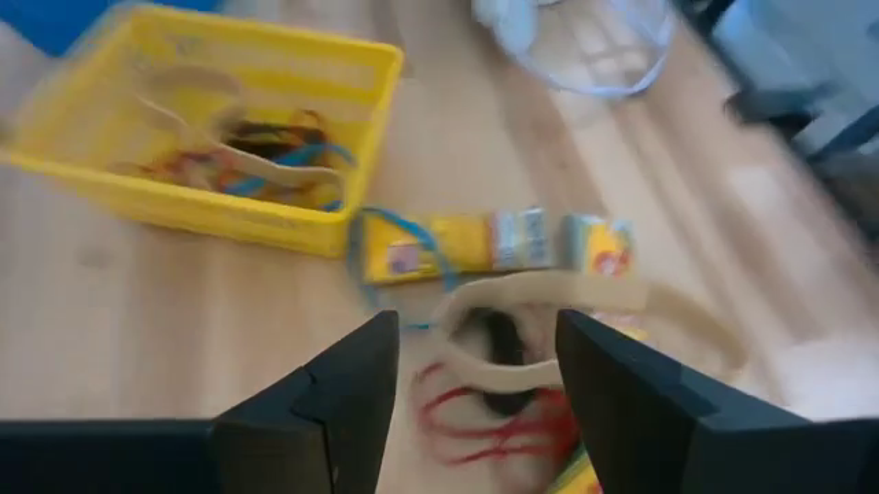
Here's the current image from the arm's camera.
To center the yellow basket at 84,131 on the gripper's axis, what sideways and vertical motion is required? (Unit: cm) 18.5 centimeters left, 3.7 centimeters up
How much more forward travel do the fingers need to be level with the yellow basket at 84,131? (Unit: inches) about 4.9 inches
